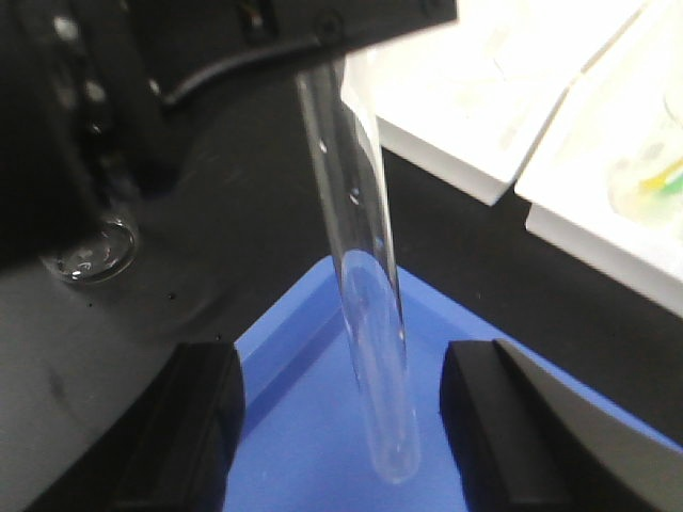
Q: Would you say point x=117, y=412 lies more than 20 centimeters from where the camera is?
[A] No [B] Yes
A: B
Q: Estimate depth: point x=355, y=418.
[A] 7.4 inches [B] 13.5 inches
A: B
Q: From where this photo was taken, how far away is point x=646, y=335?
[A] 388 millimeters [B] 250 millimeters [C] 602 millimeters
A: A
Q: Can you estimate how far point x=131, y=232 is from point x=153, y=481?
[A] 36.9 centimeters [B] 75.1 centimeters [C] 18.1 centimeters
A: A
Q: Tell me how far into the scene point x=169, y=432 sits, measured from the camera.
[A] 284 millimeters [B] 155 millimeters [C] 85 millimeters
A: C
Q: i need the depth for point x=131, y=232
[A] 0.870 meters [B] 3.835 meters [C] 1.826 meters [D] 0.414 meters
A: D
